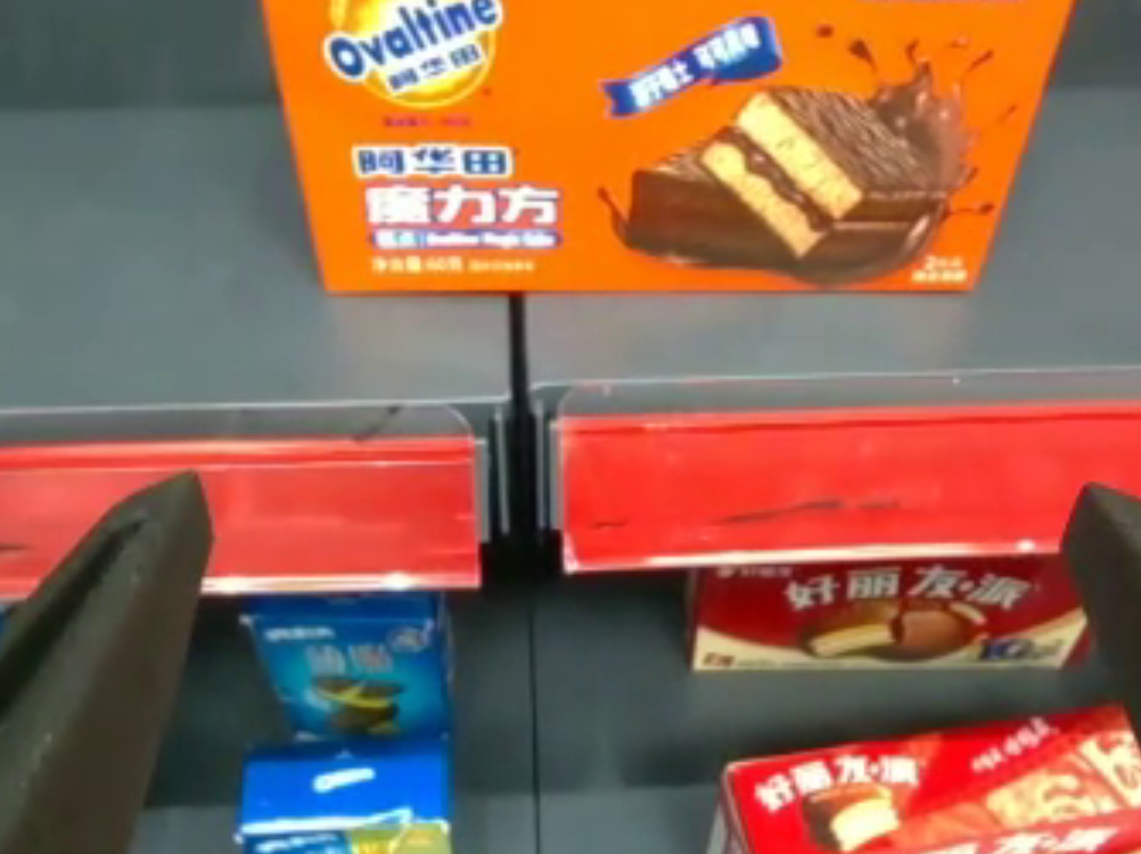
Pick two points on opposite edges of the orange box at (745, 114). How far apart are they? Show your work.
True span ≈ 17.6 cm
Edge pixels: (288, 114), (1033, 114)
Span in the image = 1033 - 288 = 745 px
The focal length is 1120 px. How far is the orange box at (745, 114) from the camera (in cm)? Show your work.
Depth = focal length * true span / span in the image = 1120 * 17.6 / 745 = 26.5 cm
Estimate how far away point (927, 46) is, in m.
0.25
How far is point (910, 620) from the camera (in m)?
0.66
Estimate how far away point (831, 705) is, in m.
0.68
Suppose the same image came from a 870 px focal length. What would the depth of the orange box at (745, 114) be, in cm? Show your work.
Depth = focal length * true span / span in the image = 870 * 17.6 / 745 = 20.6 cm
